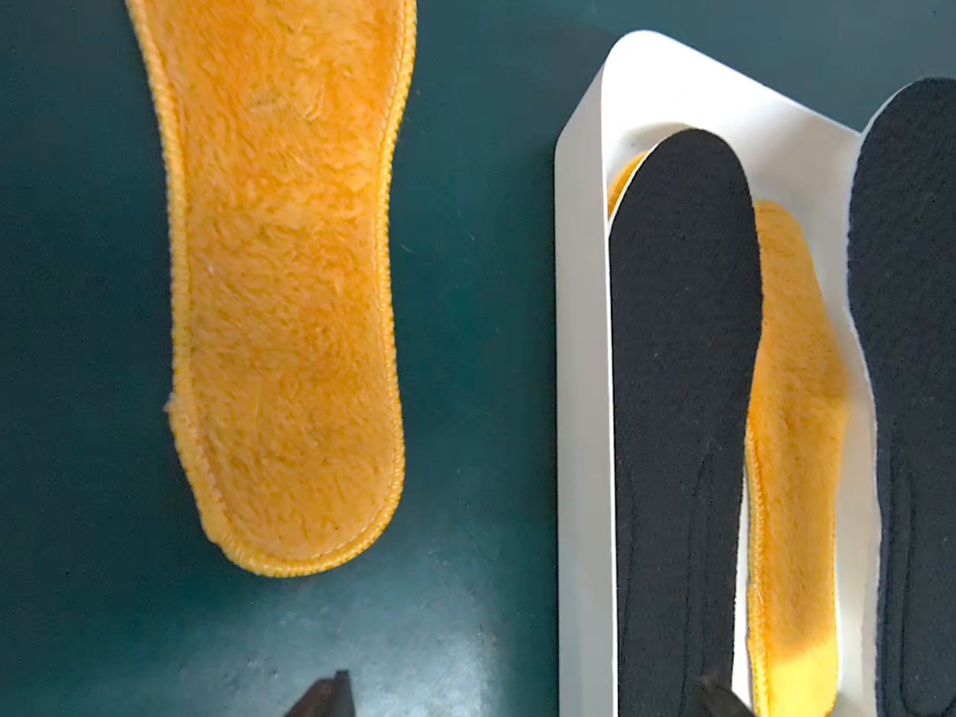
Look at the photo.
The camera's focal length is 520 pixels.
<question>If someone viewed this photo upside down, would the black insole at (937,256) look lower than the fluffy orange-yellow insole at (275,49) to them?</question>
<answer>No.</answer>
<question>Which direction, right or left in the image, do you nudge the fluffy orange-yellow insole at (275,49) to move it nearer the black insole at (937,256)?</question>
<answer>Right.</answer>
<question>Turn this picture through a full turn: is the box at (657,91) then on the right or left of it?</question>
<answer>Right.</answer>
<question>Is the black insole at (937,256)'s center x pixel coordinate less than the fluffy orange-yellow insole at (275,49)'s?</question>
<answer>No.</answer>
